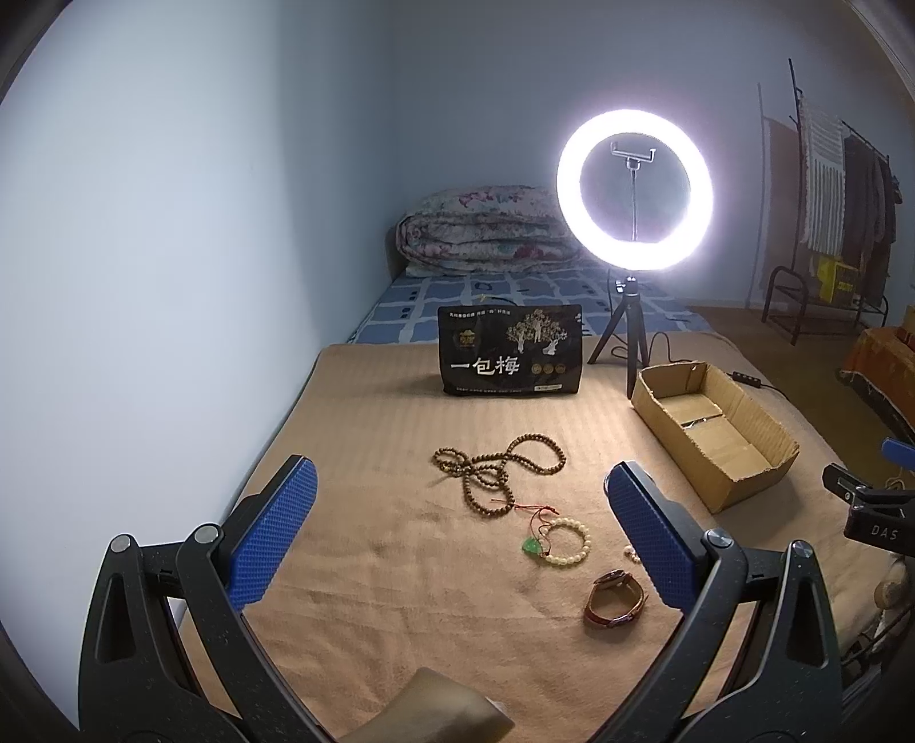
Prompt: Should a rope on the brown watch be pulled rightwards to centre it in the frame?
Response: no

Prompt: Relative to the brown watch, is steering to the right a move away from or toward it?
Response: toward

